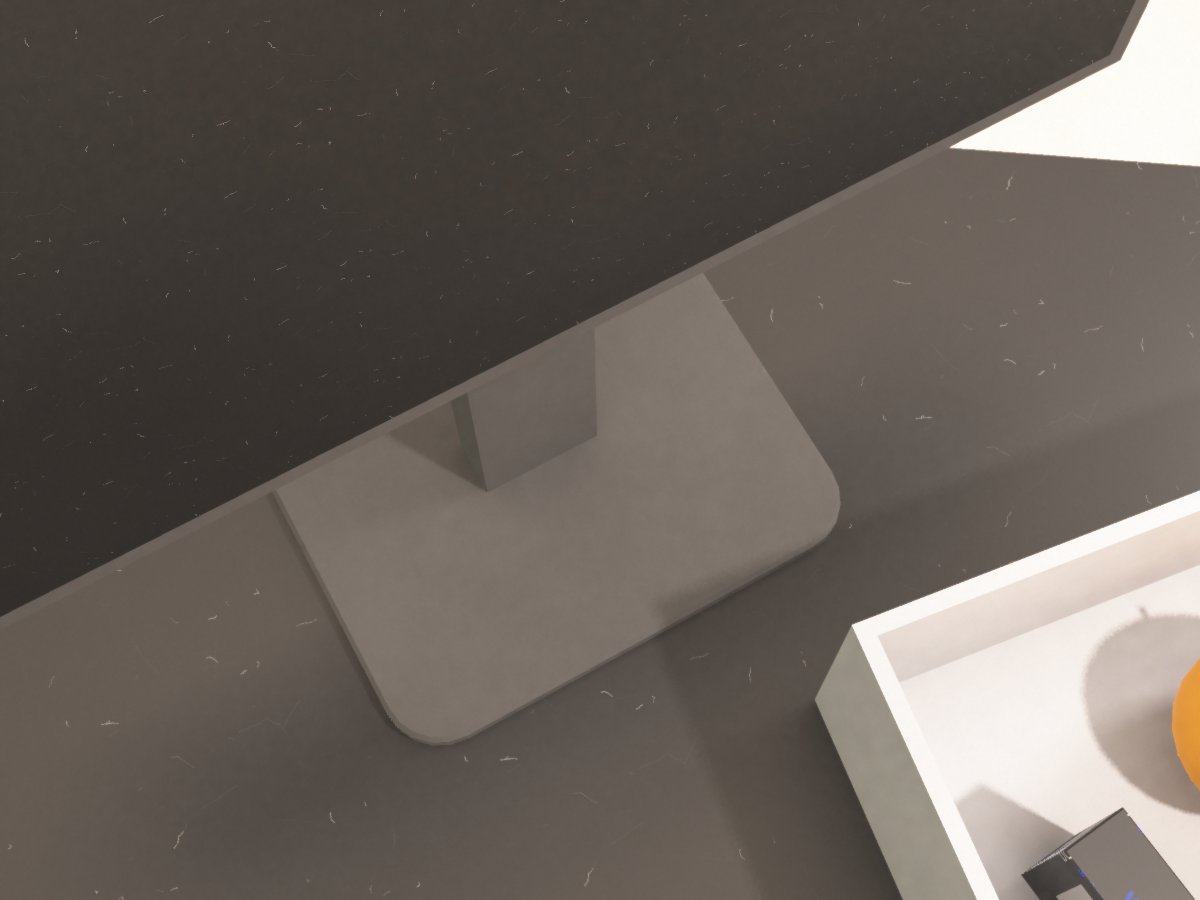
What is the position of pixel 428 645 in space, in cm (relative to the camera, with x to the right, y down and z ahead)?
(-7.3, 8.3, 72.0)

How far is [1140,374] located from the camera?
774mm

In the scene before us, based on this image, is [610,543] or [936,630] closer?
[936,630]

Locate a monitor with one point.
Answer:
(435, 257)

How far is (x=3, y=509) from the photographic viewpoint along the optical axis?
512 mm

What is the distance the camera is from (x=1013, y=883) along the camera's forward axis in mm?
690

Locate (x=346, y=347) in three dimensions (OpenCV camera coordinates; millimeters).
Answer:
(-80, -32, 536)

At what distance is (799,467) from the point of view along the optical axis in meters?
0.748

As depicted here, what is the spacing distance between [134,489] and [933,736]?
1.151ft

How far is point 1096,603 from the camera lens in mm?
727

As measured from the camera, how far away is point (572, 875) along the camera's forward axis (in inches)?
27.38

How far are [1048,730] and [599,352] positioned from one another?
255 millimetres

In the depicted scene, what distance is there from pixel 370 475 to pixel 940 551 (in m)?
0.253

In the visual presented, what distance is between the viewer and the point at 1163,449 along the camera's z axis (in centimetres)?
76.1

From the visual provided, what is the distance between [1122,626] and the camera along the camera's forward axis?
72.8cm

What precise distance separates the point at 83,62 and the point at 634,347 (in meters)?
0.429

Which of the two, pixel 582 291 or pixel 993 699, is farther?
pixel 993 699

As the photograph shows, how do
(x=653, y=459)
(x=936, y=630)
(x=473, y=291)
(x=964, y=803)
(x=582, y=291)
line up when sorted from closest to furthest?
(x=473, y=291) < (x=582, y=291) < (x=936, y=630) < (x=964, y=803) < (x=653, y=459)
